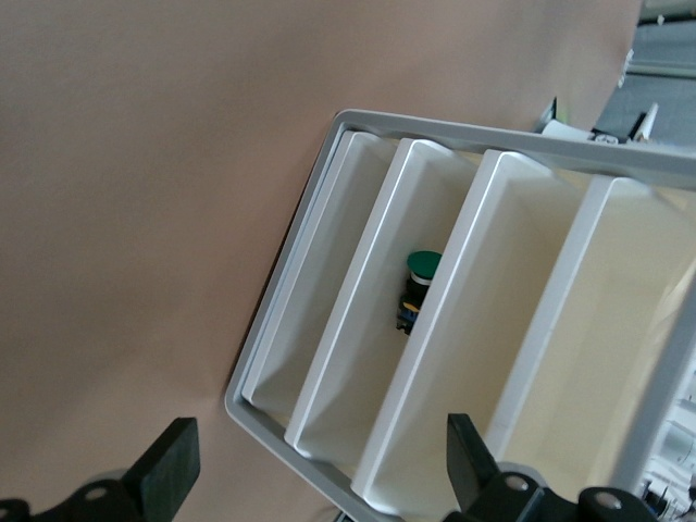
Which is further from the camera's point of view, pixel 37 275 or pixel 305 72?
pixel 305 72

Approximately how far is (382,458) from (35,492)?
22.9 centimetres

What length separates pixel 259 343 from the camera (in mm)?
368

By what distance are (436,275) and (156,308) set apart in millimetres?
197

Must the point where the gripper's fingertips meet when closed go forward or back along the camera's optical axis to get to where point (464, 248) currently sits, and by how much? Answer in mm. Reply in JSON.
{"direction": "forward", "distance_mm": 114}

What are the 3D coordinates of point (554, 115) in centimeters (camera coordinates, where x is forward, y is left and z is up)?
(85.5, -41.4, 30.7)

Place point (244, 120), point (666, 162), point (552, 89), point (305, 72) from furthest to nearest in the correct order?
point (552, 89), point (305, 72), point (244, 120), point (666, 162)

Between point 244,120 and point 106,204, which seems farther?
point 244,120

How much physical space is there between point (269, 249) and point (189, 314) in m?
0.085

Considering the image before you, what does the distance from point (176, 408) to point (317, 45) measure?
0.312 m

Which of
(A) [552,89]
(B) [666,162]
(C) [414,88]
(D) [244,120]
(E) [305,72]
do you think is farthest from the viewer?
(A) [552,89]

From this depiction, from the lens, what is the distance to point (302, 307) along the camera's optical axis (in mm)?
382

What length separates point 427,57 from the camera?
1.467 feet

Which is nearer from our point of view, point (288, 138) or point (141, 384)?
point (141, 384)

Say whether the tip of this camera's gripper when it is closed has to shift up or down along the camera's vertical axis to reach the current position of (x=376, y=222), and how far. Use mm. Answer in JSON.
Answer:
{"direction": "up", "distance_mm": 95}

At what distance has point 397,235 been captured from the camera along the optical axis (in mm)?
341

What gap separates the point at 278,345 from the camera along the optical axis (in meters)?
0.373

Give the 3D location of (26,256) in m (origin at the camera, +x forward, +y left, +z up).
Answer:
(0.226, 0.176, 0.005)

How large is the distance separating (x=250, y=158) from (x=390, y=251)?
13.1cm

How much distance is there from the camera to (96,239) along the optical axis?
0.251m

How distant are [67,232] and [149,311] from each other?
0.079 metres

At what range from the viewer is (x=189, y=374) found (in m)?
0.342

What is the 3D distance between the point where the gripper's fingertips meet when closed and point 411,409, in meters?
0.142

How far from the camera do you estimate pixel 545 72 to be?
0.733m

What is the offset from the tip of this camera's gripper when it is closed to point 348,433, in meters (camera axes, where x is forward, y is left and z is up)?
(0.194, -0.008, -0.080)

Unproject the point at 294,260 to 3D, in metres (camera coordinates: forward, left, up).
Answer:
(0.365, 0.050, 0.005)

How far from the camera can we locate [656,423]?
0.743 feet
